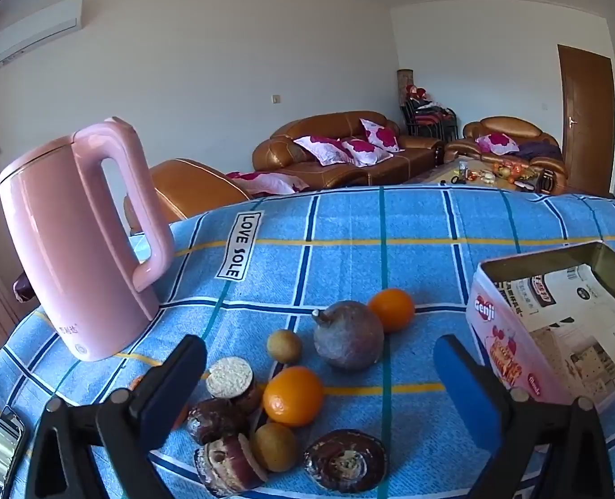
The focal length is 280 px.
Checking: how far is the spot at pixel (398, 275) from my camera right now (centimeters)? 24.6 cm
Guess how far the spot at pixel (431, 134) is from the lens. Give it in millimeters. 3180 mm
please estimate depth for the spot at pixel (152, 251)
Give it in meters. 0.227 m
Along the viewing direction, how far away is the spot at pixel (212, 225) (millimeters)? 329 mm
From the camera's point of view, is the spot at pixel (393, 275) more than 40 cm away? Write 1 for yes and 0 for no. 0
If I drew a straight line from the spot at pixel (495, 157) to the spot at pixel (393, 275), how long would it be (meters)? 3.005 m
